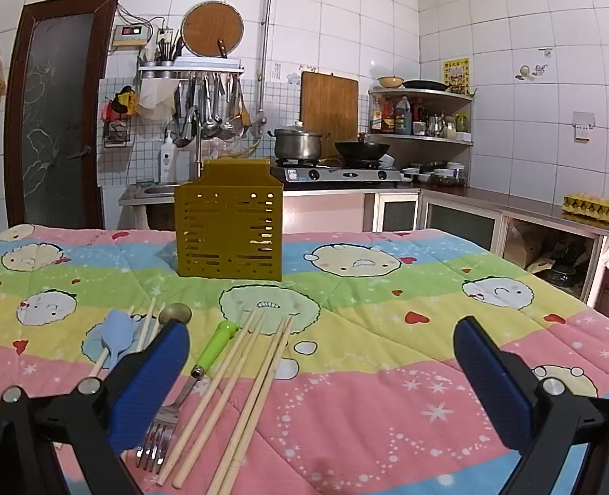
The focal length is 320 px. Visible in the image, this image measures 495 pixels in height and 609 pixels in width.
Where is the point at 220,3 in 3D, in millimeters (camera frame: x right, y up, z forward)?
(-510, 1394, 1411)

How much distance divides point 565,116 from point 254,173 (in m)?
1.857

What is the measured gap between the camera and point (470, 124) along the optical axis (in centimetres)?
188.3

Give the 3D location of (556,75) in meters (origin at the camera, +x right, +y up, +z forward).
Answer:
(1.473, 0.981, 1.226)

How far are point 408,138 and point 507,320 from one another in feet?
6.210

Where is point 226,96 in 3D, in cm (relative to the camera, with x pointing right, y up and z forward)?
(-44.3, 82.6, 159.9)

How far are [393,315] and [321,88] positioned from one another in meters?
1.873

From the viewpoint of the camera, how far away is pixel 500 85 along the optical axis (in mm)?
1606

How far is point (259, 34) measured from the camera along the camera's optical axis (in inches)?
62.66

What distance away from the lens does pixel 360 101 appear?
2.027 m

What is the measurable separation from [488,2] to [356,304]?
2395 mm

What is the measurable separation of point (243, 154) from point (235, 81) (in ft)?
1.398

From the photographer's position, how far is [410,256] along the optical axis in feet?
1.692

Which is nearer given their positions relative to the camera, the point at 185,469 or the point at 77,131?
the point at 185,469

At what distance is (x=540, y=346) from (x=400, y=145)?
2176mm

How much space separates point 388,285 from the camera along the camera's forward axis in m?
0.406

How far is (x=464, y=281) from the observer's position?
40.1 cm

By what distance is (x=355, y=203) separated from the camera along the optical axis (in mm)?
1599

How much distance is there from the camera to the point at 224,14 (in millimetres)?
1445

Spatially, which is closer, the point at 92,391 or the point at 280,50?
the point at 92,391

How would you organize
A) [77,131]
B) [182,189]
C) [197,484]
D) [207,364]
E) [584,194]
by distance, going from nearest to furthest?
1. [197,484]
2. [207,364]
3. [182,189]
4. [584,194]
5. [77,131]

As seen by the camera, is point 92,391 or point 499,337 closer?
point 92,391

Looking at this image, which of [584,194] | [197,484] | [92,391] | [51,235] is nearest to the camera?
[92,391]
